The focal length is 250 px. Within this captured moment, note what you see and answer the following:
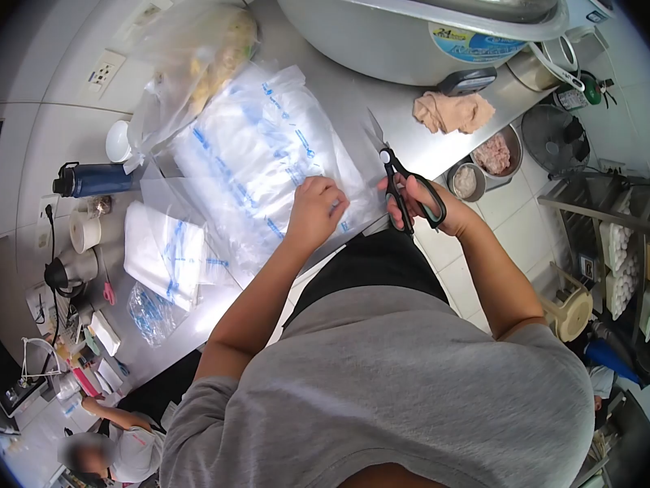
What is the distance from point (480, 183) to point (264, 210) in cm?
109.1

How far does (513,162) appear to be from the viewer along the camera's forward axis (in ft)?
3.286

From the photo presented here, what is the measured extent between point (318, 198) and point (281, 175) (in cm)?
10.9

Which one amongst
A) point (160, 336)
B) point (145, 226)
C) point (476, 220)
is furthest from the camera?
point (160, 336)

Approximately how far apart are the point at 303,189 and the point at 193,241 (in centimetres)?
28.9

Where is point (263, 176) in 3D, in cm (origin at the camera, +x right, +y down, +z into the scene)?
(-11.6, -12.8, 45.2)

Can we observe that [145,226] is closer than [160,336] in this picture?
Yes

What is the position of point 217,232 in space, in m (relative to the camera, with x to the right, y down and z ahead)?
(-0.223, -0.025, 0.484)

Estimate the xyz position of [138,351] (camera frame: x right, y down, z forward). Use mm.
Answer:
(-1072, 611, 1028)

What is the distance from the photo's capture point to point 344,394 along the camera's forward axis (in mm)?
156

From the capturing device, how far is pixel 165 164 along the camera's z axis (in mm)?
483

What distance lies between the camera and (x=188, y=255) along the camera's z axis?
1.672ft

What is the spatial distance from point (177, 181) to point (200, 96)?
20.7cm

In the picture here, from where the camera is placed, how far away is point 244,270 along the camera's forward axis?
1.625 ft

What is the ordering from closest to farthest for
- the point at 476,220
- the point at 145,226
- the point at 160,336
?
1. the point at 476,220
2. the point at 145,226
3. the point at 160,336

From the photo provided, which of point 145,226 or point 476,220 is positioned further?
point 145,226

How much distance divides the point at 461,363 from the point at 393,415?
6.6 centimetres

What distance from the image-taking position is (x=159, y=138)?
33.0cm

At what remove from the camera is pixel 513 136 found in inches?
36.40

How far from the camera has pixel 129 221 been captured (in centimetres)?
51.9

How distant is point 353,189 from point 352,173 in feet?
0.096

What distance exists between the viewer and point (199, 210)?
19.30 inches
